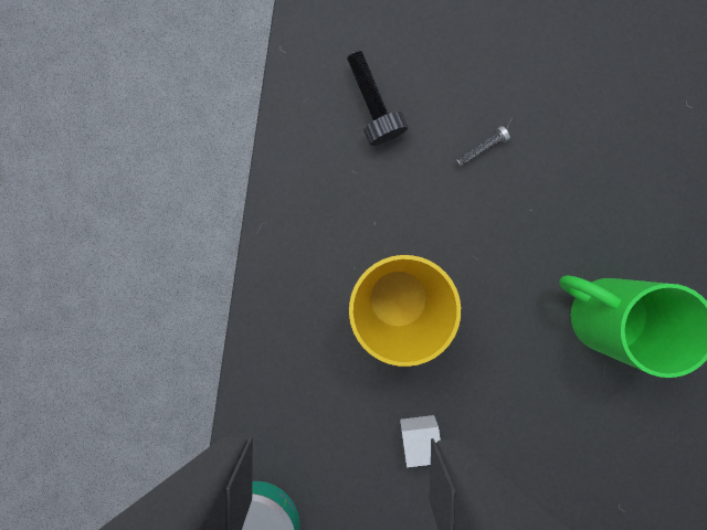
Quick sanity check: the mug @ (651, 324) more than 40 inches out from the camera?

No

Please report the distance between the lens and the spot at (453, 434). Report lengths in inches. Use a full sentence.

The spot at (453, 434) appears at a camera distance of 18.9 inches.

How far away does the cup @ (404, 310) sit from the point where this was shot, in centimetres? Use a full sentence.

Relative to the camera, the cup @ (404, 310) sits at a depth of 47.6 centimetres.

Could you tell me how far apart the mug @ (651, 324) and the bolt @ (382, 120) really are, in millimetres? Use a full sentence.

The direct distance between the mug @ (651, 324) and the bolt @ (382, 120) works out to 308 millimetres.

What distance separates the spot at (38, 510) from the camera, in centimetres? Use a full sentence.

From the viewpoint of this photo, the spot at (38, 510) is 141.9 centimetres away.

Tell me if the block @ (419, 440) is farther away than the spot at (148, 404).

No

